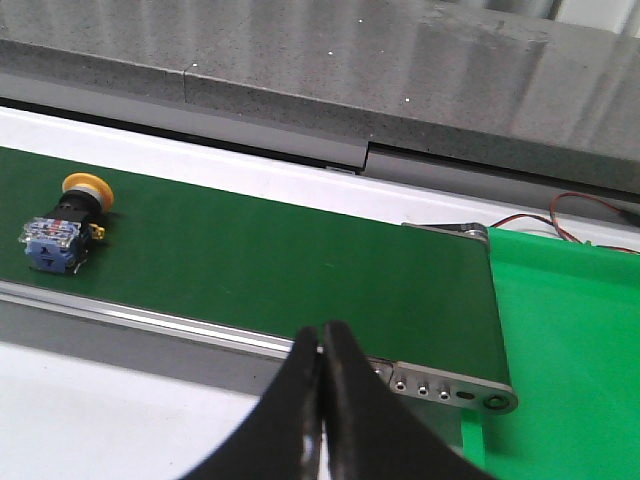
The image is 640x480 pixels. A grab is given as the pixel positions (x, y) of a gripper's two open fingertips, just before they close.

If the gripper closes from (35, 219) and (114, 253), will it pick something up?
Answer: Yes

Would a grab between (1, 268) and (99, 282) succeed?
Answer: No

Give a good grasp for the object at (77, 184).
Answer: [[41, 209], [125, 219]]

